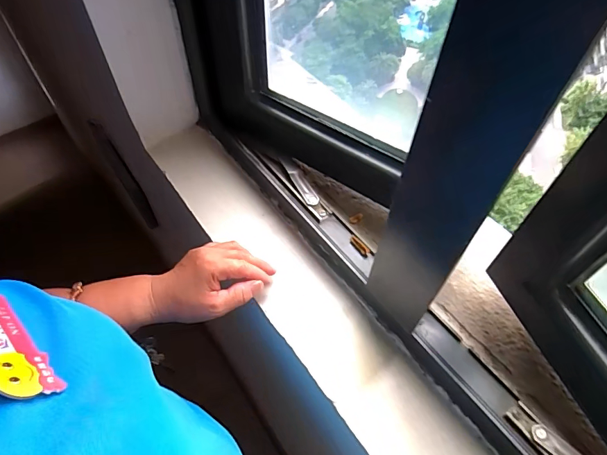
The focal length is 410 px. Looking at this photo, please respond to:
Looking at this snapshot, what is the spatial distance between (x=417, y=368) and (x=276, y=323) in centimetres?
16.1

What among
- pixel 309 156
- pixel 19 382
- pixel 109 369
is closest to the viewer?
pixel 19 382

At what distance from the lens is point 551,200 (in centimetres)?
37.5

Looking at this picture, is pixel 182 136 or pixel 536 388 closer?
pixel 536 388

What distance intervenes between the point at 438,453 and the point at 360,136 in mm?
357

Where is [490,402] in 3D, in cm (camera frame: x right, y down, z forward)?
(18.1, 17.0, 41.5)

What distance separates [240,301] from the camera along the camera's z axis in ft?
1.446

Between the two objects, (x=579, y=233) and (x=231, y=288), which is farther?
(x=231, y=288)

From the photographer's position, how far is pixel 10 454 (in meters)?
0.170

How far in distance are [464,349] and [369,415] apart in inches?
4.82

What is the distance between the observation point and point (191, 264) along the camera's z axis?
16.98 inches

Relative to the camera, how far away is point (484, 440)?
0.412 meters

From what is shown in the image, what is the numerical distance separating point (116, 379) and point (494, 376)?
0.362m

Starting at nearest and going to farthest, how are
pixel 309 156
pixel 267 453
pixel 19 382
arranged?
pixel 19 382, pixel 309 156, pixel 267 453

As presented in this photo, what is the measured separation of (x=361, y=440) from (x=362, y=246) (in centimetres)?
21.1

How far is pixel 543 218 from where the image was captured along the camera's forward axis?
1.279ft

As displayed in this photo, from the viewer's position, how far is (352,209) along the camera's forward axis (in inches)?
23.04

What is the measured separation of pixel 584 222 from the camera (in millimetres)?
364

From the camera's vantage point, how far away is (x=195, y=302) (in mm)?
423

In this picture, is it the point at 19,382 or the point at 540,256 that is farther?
the point at 540,256

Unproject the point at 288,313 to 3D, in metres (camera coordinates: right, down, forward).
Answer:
(-0.018, 0.101, 0.486)

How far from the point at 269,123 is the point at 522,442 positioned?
470 millimetres

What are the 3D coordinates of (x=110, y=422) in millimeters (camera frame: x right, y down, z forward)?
(-105, 105, 217)
